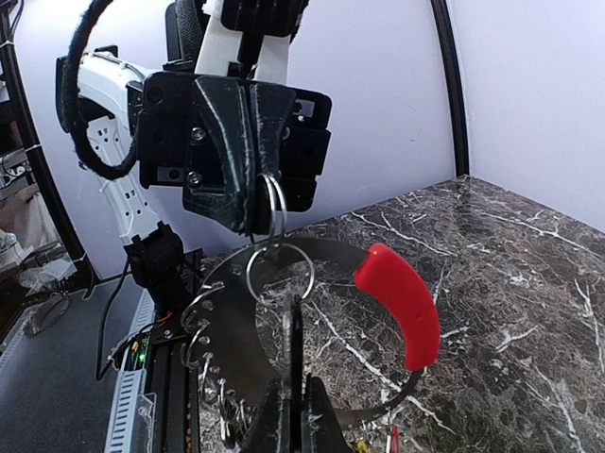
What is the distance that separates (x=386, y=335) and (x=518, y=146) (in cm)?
54.6

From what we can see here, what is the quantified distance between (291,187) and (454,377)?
27.4 centimetres

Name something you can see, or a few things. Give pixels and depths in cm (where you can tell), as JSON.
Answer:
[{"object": "keyring", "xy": [227, 326]}, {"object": "red segment", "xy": [402, 302], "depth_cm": 11.1}, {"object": "thin metal blade", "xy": [295, 335]}]

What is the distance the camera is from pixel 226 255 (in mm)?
691

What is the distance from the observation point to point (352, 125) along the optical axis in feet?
2.33

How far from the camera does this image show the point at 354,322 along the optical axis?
1.350 ft

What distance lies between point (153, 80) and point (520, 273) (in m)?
0.50

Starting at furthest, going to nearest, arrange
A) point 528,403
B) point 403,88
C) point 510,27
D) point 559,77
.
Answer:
point 403,88 → point 510,27 → point 559,77 → point 528,403

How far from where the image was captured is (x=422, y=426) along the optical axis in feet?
0.83

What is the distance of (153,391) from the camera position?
1.174ft

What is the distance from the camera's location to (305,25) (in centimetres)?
60.2

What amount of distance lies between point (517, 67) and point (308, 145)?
0.64 metres

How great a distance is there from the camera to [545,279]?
363 mm

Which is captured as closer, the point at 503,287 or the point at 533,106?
the point at 503,287

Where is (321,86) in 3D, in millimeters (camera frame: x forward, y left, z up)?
(662, -62, 308)

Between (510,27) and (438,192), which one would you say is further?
(438,192)

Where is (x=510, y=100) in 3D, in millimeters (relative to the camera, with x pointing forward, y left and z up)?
(565, -479, 279)

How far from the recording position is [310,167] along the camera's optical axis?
177 millimetres
